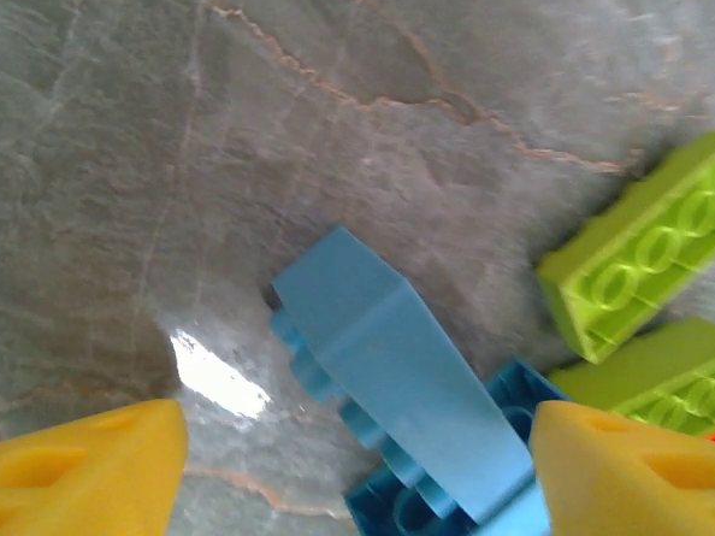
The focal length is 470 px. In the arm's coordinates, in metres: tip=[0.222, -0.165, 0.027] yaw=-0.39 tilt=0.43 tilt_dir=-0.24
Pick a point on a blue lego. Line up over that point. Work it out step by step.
Blue lego: at (395, 369)
Spot straight below the gripper: (357, 423)
Offset right in the image ≈ 0.003 m
Offset up in the image ≈ 0.019 m
Image right, in the arm's axes = (cos(yaw), sin(yaw)) = (cos(-0.39), sin(-0.39)) = (0.925, -0.380)
Image up, in the arm's axes = (-sin(yaw), cos(yaw)) = (0.380, 0.925)
Move = offset right · image right + offset up · image up = 0.003 · (0.925, -0.380) + 0.019 · (0.380, 0.925) = (0.010, 0.016) m
Goal = tip + move = (0.222, -0.165) + (0.010, 0.016) = (0.232, -0.149) m
Length of the move = √(0.010² + 0.016²) = 0.019 m
Already lined up (within 0.02 m)? 0.019 < 0.02, so yes
